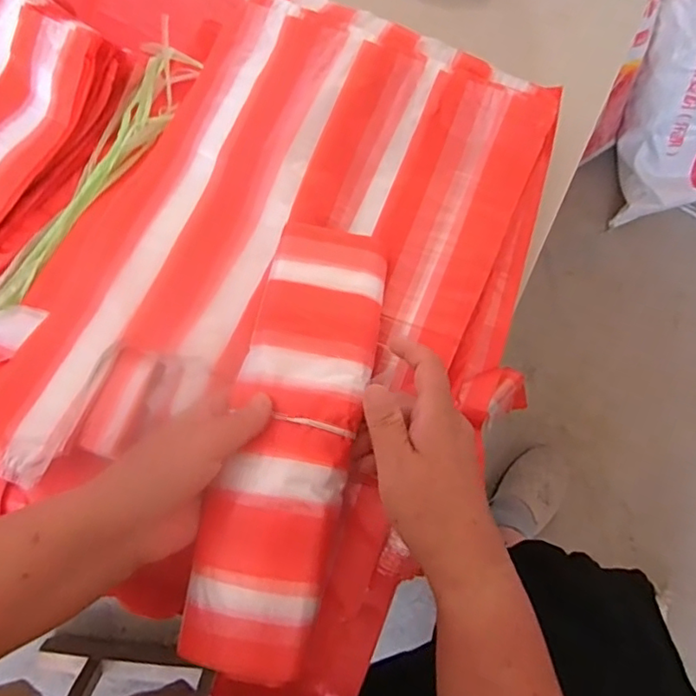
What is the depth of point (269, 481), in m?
0.365
